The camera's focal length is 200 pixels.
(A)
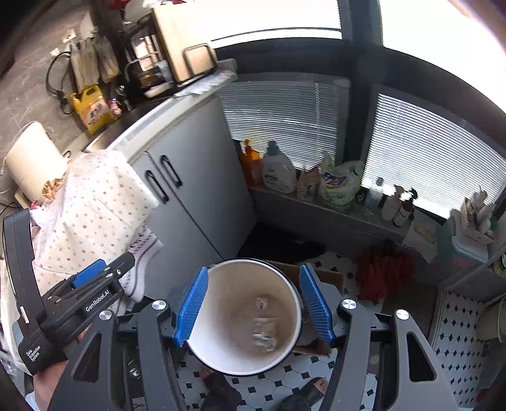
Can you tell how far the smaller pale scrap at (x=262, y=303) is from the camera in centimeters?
51.9 centimetres
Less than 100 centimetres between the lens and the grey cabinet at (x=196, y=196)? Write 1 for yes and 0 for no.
1
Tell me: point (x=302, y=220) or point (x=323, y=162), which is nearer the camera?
point (x=323, y=162)
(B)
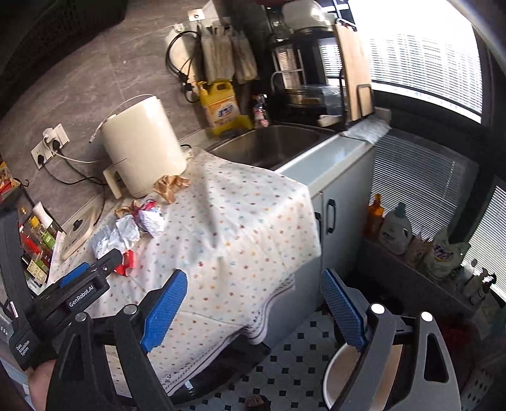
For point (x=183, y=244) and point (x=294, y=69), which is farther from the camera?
point (x=294, y=69)
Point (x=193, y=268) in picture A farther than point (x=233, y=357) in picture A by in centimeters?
39.6 centimetres
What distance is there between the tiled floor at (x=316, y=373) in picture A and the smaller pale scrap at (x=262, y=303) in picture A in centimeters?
62.5 centimetres
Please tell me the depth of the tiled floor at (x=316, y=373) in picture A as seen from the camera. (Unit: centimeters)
68.8 centimetres
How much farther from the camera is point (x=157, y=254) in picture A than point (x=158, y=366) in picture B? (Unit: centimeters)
28.7 centimetres
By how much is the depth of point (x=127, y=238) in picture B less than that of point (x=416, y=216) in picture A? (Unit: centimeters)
31.7 centimetres
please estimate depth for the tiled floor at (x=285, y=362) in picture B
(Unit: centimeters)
81.3 centimetres
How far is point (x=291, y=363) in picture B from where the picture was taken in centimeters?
80.2 centimetres
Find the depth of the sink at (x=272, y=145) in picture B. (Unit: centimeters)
71.1 centimetres
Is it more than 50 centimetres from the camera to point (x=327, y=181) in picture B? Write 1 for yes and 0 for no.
0
